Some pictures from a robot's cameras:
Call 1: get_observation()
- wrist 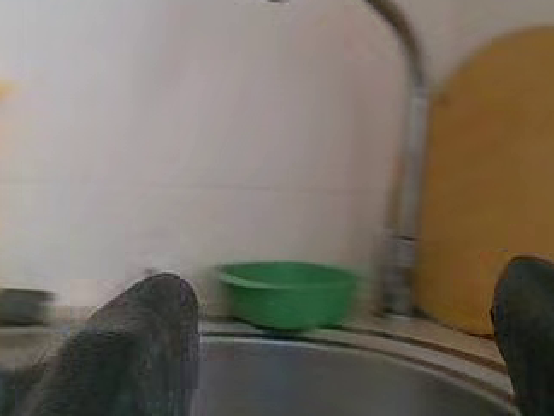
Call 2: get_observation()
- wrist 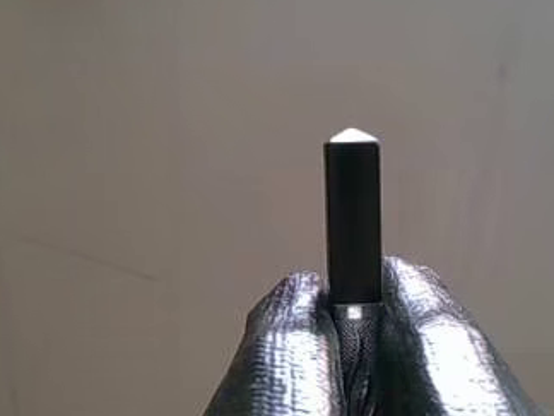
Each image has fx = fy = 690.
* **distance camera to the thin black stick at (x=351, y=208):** 8.7 cm
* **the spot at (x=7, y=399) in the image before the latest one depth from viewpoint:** 47.9 cm
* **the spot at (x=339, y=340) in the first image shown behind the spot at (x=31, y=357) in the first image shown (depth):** 8.8 cm
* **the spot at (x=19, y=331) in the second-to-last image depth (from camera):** 56.4 cm
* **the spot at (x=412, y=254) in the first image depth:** 69.2 cm
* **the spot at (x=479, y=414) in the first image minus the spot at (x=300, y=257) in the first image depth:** -26.1 cm
